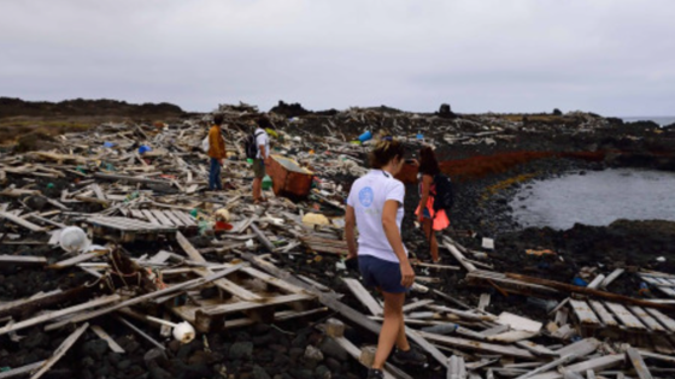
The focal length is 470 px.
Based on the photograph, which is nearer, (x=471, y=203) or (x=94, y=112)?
(x=471, y=203)

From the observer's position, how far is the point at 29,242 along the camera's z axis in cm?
728

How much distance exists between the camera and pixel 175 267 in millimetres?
6437

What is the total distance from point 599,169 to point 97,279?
34793mm

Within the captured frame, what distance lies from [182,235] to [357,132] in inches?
989

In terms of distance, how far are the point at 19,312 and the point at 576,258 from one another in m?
11.1

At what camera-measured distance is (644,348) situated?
6215mm

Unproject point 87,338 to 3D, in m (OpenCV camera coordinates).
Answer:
(-2.50, 1.49, 4.65)

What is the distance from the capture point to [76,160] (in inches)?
559

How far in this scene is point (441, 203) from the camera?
8570 mm

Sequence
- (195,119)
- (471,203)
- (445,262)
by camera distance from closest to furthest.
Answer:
1. (445,262)
2. (471,203)
3. (195,119)

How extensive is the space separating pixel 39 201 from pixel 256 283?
20.0 ft

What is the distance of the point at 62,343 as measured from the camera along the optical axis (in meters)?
4.42

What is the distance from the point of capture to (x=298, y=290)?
585 cm

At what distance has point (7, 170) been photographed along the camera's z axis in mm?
11781

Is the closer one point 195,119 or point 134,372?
point 134,372

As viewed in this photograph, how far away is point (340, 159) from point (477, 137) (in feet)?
66.7

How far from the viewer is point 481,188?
21.6 m

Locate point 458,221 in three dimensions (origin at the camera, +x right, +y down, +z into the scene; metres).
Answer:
(3.80, 1.02, 14.90)

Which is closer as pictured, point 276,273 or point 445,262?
point 276,273

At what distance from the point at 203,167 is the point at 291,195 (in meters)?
4.92

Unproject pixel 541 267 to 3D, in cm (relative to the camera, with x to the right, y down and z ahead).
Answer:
(430, 165, 1007)

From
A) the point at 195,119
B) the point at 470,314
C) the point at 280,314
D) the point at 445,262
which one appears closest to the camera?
the point at 280,314
